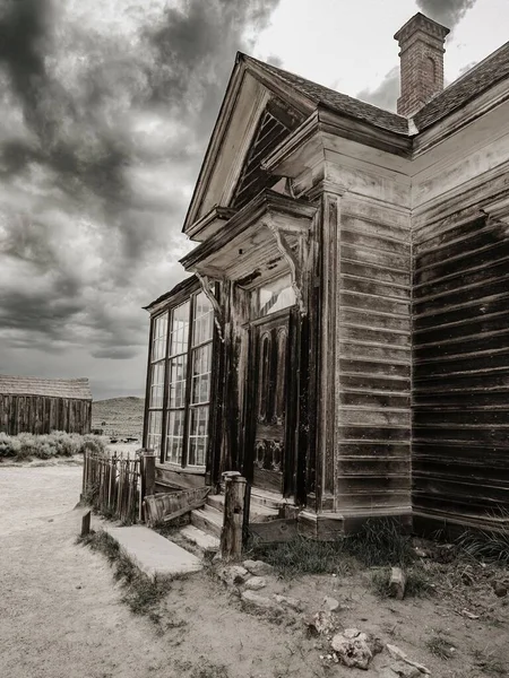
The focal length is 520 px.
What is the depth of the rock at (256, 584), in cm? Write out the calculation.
Edges: (244, 583), (266, 583)
Physical span ≈ 17.3 cm
Span in the image = 266 - 244 = 22 px
Depth = focal length * physical span / span in the image = 520 * 17.3 / 22 = 408.9 cm
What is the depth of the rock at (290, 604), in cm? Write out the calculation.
Edges: (274, 594), (304, 609)
Physical span ≈ 23.9 cm
Span in the image = sqrt((304 - 274)^2 + (609 - 594)^2) = 34 px
Depth = focal length * physical span / span in the image = 520 * 23.9 / 34 = 365.5 cm
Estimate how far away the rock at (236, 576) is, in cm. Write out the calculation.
Edges: (218, 576), (250, 576)
Physical span ≈ 27.0 cm
Span in the image = 250 - 218 = 32 px
Depth = focal length * physical span / span in the image = 520 * 27.0 / 32 = 438.8 cm
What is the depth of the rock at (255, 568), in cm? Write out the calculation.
Edges: (243, 566), (272, 568)
Physical span ≈ 25.6 cm
Span in the image = sqrt((272 - 243)^2 + (568 - 566)^2) = 29 px
Depth = focal length * physical span / span in the image = 520 * 25.6 / 29 = 459.0 cm
